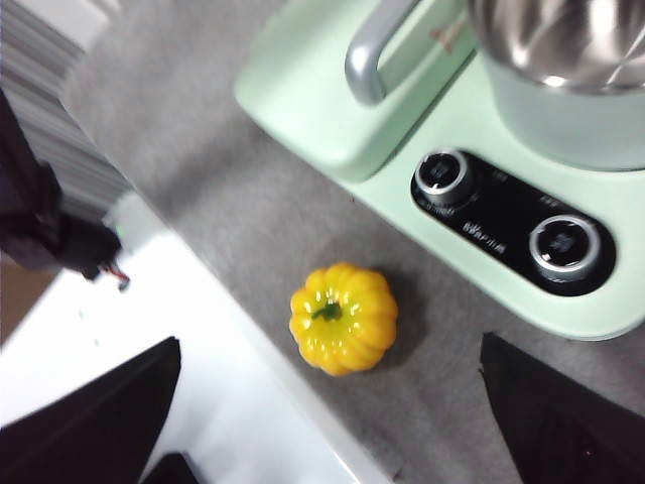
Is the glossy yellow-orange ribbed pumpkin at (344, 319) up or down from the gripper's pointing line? Down
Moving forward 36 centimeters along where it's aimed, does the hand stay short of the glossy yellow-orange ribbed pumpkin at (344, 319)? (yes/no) No
